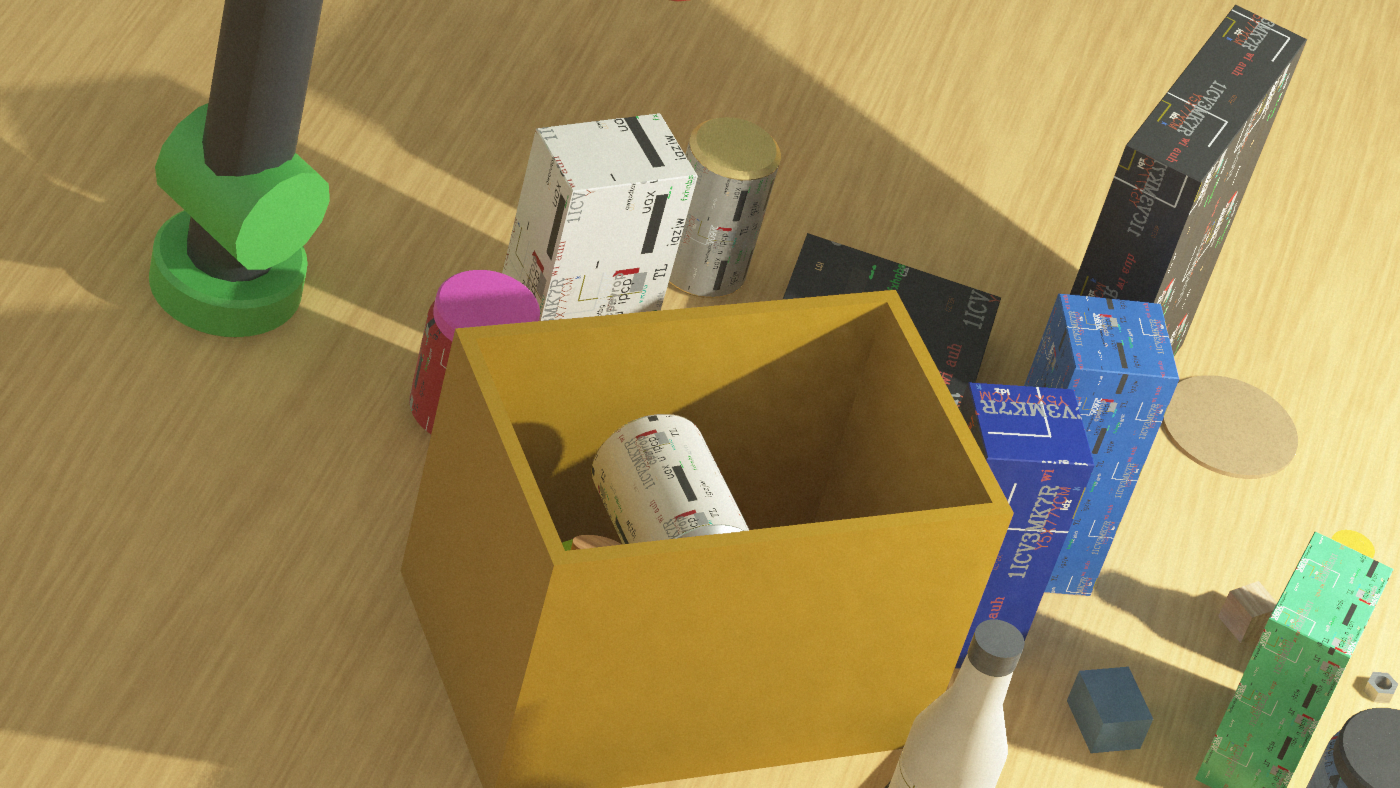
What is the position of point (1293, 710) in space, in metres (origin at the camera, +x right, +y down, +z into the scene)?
(0.379, 0.202, 2.406)

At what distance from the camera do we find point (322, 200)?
2.555m

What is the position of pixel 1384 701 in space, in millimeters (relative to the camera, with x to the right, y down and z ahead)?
(466, 209, 2565)

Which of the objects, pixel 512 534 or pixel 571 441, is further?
pixel 571 441

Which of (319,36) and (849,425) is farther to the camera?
(319,36)

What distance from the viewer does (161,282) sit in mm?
2577

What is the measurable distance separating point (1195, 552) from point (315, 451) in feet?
2.029

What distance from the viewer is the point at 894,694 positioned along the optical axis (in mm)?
2396

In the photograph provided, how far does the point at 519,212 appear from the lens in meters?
2.590

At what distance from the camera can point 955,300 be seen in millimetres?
2708

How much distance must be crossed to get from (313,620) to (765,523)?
0.322 metres

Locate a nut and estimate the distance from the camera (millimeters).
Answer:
(1382,682), 2574 millimeters

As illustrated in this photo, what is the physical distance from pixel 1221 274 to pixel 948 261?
21.9 cm

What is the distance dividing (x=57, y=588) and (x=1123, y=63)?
1.058 m

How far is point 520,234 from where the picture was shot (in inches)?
102.14

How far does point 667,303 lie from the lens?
8.879 ft

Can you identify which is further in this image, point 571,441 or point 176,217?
point 176,217

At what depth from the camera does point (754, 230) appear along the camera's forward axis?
2686mm
